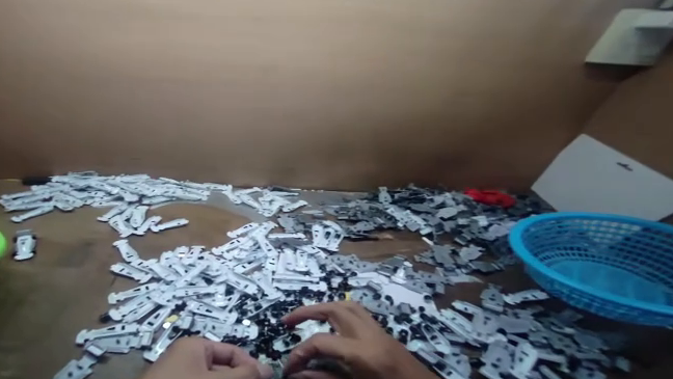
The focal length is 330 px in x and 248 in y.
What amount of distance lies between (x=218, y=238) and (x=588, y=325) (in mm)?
484

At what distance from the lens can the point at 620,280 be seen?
551 millimetres

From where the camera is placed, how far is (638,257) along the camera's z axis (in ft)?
1.910

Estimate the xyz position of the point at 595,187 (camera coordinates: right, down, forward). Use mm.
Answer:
(438, -4, 693)

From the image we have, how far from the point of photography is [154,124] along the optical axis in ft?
1.789

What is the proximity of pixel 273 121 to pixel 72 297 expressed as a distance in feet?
1.553

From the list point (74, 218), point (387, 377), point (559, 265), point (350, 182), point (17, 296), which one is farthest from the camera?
point (350, 182)

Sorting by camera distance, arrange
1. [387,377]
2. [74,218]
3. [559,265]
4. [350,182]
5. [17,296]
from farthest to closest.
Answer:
[350,182]
[559,265]
[74,218]
[17,296]
[387,377]

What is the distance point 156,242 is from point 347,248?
28.7 cm

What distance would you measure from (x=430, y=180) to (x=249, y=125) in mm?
408

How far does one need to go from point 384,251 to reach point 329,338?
276 mm

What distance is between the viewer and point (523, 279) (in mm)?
546

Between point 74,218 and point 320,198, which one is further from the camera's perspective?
point 320,198

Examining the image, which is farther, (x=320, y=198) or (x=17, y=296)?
(x=320, y=198)

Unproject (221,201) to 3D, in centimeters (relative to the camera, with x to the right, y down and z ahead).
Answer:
(-21.4, 3.0, 57.4)

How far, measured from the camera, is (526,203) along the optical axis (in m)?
0.767

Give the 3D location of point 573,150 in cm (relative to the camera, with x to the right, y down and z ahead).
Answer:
(42.2, -9.5, 72.2)

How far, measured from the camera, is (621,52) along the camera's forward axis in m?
0.596

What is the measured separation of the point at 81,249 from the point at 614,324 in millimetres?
693

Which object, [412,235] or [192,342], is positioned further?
[412,235]

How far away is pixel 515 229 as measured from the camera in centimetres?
54.6

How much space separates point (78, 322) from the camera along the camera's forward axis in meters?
0.293

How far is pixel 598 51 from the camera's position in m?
0.595
